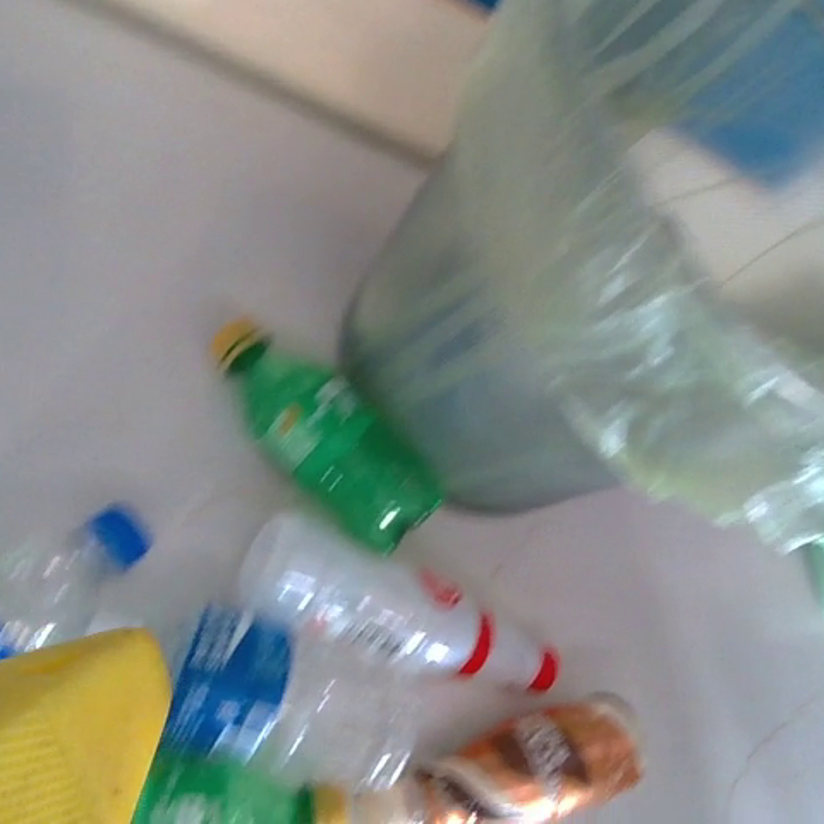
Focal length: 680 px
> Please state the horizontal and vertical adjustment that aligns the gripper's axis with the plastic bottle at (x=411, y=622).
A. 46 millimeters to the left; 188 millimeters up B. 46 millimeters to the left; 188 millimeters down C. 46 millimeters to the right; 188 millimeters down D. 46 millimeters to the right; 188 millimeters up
B
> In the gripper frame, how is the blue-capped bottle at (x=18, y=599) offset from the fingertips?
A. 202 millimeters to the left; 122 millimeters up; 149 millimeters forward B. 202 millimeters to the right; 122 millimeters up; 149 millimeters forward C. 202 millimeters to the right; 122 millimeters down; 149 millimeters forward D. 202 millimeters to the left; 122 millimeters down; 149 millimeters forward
D
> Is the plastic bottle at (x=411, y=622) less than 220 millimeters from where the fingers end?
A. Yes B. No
B
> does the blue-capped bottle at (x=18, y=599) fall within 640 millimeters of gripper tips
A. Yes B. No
A
